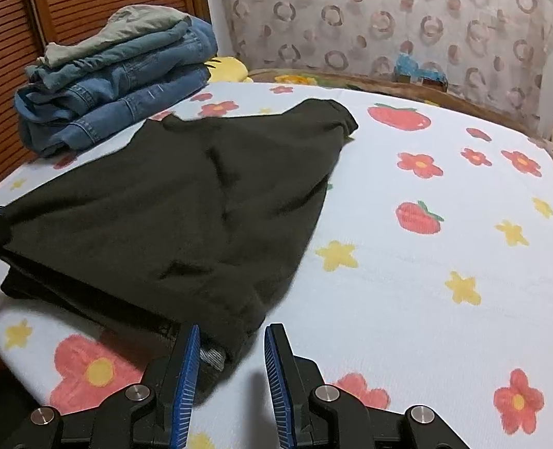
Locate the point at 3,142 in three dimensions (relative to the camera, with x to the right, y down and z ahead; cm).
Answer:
(-64.2, -22.2, 56.7)

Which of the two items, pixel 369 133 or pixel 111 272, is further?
pixel 369 133

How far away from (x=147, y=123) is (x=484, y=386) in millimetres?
378

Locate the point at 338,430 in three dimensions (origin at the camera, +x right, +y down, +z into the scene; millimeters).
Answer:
(16, 46, 63)

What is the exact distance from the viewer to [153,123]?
336 mm

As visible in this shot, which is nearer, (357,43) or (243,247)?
(243,247)

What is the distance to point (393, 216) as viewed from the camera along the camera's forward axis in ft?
0.69

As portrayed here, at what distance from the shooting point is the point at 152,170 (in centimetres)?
25.8

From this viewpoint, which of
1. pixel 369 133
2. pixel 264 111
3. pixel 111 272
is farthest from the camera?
pixel 264 111

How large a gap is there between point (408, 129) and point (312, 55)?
185.2 centimetres

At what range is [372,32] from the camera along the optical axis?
5.457 feet

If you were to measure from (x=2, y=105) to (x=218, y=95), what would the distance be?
22.63 inches

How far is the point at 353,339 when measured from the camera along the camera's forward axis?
0.14 m

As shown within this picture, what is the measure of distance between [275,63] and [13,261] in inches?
85.98

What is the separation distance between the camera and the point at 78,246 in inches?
6.96

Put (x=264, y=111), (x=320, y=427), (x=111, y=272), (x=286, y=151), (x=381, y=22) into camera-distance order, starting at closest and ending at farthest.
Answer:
(x=320, y=427) → (x=111, y=272) → (x=286, y=151) → (x=264, y=111) → (x=381, y=22)

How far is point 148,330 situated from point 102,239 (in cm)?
7.7

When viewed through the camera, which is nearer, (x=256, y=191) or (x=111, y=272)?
(x=111, y=272)

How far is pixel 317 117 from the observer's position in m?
0.31

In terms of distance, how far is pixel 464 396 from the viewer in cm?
11.3

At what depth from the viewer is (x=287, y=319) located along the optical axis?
15.3cm

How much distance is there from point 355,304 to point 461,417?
77 mm

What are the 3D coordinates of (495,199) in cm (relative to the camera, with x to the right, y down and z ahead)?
(18.4, -2.5, 22.7)
